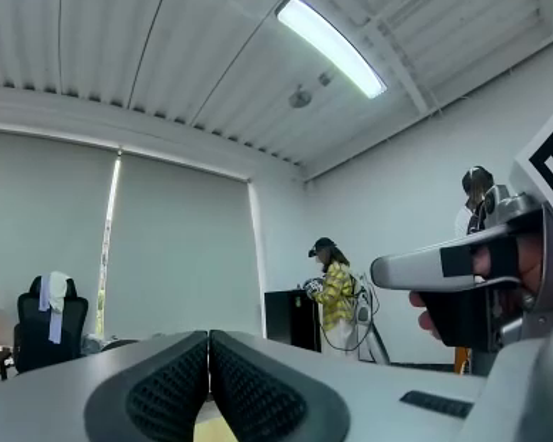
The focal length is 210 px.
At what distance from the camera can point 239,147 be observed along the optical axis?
121.02 inches

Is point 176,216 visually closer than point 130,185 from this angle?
No

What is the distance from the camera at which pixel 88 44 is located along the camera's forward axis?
3.686 ft

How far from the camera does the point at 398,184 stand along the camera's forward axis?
2973 mm

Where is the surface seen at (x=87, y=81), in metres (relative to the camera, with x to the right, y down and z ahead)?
(-1.875, -1.561, 1.464)

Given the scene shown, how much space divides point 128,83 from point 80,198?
137.7 centimetres

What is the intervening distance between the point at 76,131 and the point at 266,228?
2697 millimetres

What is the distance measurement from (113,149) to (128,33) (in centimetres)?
126.3

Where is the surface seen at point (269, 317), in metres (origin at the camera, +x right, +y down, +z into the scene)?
(-0.044, 1.140, 2.446)

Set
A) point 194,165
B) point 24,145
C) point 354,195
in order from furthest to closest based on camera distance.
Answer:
point 354,195, point 194,165, point 24,145

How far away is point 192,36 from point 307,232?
3.091m

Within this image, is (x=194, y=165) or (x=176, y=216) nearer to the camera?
(x=176, y=216)

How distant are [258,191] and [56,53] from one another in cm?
292.1

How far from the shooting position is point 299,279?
10.676 ft

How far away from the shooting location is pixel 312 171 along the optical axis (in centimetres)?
391.9

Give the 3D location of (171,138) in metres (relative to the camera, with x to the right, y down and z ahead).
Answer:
(-1.221, -1.029, 2.291)

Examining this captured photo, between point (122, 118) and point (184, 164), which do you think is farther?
point (184, 164)

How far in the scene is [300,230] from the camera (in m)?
3.538

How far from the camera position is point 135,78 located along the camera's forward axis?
5.611 ft

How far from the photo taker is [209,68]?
75.45 inches

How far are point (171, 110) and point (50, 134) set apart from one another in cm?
148.4

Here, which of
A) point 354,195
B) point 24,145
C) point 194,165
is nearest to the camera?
point 24,145

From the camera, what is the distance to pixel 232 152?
2.943 metres
